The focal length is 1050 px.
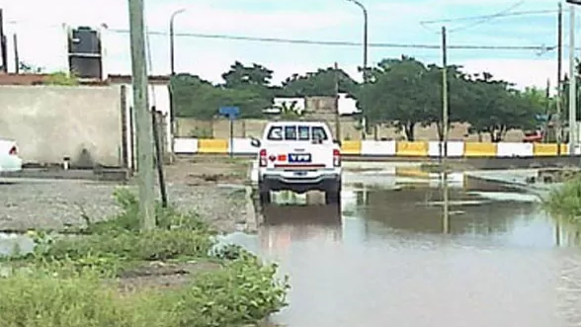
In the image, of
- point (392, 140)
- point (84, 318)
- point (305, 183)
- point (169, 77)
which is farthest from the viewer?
point (392, 140)

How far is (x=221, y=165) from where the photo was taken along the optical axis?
41887 millimetres

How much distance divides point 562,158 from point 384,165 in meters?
7.78

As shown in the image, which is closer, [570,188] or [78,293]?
[78,293]

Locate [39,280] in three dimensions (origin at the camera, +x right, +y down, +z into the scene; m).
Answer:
(-1.95, 0.90, 8.09)

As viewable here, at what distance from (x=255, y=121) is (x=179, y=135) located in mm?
5777

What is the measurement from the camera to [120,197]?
1524 centimetres

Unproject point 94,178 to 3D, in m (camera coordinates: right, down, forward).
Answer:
(-5.67, 0.43, 30.26)

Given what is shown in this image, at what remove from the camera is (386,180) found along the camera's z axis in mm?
34649

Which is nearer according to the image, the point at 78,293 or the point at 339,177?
the point at 78,293

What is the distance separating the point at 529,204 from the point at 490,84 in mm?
47050

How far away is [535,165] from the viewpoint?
4508 cm

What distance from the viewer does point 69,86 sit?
33619 mm

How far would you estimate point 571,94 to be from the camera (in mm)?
47124

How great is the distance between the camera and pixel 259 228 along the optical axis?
60.4 ft

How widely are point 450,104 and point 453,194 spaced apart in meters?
41.3

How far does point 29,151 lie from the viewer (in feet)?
109

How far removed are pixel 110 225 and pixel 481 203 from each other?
12.5 metres

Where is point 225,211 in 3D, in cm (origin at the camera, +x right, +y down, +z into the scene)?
(-126, 94, 2043)

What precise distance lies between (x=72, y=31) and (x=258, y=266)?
125ft

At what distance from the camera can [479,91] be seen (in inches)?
2750

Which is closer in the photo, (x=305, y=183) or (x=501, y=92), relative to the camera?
(x=305, y=183)

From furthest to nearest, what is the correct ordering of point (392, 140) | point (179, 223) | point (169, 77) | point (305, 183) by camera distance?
point (392, 140)
point (169, 77)
point (305, 183)
point (179, 223)
